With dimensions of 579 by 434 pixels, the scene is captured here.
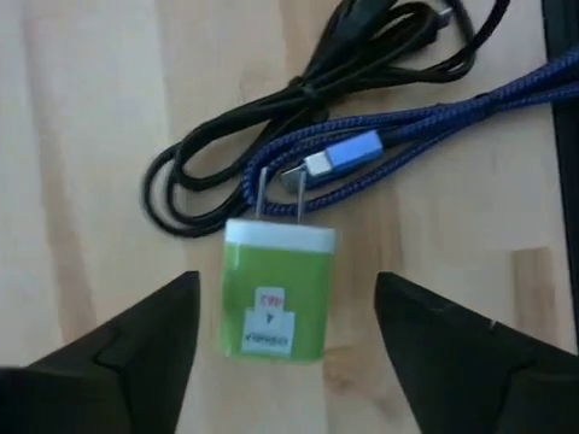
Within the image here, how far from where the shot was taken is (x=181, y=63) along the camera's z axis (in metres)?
0.135

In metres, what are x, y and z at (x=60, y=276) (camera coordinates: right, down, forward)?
(-0.082, 0.021, 0.132)

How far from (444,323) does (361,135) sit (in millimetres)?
71

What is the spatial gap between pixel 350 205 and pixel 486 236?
0.053 m

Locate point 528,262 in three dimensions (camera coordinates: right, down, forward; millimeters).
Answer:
(88, 17, 151)

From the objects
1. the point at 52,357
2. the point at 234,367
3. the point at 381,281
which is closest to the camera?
the point at 52,357

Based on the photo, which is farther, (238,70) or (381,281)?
(238,70)

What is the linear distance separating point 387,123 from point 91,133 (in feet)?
0.334

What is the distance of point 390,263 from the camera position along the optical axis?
0.144 metres

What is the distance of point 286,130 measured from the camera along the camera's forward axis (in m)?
0.132

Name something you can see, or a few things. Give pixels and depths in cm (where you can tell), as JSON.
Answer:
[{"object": "coiled black cable", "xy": [263, 133]}, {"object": "small green charger plug", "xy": [275, 295], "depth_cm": 10.7}, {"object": "blue braided cable", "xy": [432, 115]}]

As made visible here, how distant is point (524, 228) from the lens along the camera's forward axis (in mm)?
151

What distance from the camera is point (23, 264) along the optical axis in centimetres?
13.0

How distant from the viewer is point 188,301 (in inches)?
3.46

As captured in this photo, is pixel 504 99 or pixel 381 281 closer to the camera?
pixel 381 281

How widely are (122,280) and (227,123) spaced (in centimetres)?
6.7

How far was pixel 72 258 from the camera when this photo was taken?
0.435ft

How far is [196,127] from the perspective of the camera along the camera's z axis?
0.441ft
